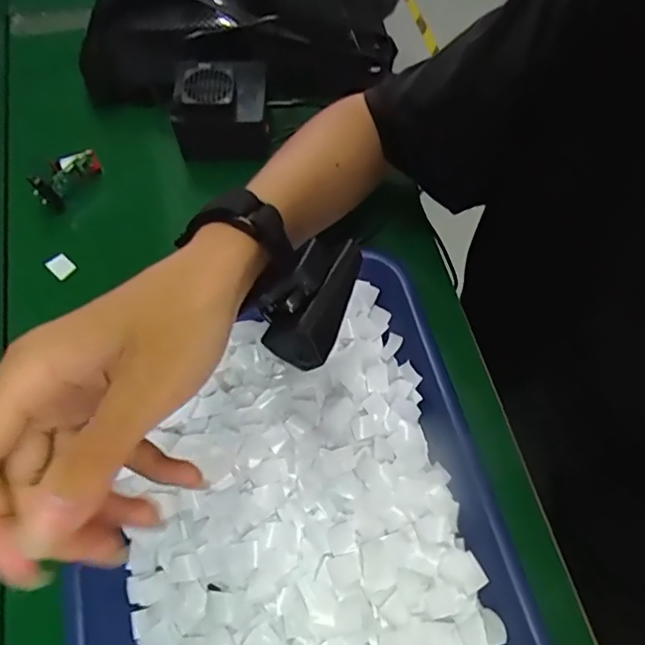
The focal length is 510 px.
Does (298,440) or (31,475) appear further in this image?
(298,440)

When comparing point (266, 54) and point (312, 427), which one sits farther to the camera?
point (266, 54)

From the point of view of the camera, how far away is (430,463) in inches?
13.11

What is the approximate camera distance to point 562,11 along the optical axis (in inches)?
10.04

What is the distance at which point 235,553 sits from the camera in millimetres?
311

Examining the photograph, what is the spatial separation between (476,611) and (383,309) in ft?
0.667

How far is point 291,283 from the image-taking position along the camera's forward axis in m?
0.242

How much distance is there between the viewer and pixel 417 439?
1.108ft

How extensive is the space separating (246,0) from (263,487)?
0.480 m

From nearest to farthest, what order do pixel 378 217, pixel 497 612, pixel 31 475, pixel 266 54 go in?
pixel 31 475, pixel 497 612, pixel 378 217, pixel 266 54

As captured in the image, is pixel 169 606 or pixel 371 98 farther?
pixel 371 98

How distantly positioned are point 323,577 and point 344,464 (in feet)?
0.225

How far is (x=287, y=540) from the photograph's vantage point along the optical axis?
1.025 feet

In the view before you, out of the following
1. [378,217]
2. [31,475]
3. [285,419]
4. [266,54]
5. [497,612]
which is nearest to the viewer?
[31,475]

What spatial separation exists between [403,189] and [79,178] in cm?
26.8

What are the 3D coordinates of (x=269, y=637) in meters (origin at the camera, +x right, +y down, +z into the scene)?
(-0.031, 0.184, 0.295)

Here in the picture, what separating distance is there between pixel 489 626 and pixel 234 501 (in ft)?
0.550

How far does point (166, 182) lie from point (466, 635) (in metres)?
0.549

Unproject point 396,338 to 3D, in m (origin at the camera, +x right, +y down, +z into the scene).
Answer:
(0.054, 0.012, 0.369)

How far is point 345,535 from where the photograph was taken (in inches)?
12.43

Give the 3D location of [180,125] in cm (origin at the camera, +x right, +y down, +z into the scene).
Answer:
(-11.6, -16.1, 42.9)

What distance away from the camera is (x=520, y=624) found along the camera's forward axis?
283mm

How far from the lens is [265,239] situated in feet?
0.796
